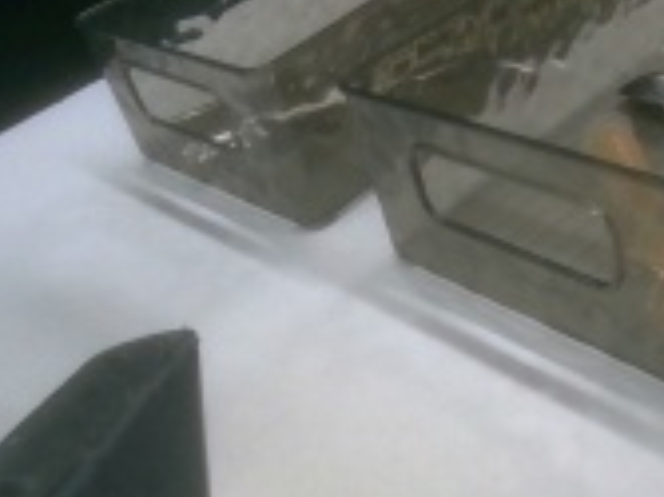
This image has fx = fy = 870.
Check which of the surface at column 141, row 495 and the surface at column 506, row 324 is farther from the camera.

The surface at column 506, row 324 is the farther one.

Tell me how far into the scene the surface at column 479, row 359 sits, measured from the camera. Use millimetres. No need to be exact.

Depth: 286 millimeters.

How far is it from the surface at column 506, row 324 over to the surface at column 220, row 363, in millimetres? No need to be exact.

It's about 107 millimeters.

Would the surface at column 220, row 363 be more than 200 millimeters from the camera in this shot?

yes

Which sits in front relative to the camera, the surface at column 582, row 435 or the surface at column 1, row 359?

The surface at column 582, row 435 is closer to the camera.

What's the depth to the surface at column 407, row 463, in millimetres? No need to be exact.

The depth is 259 millimeters.

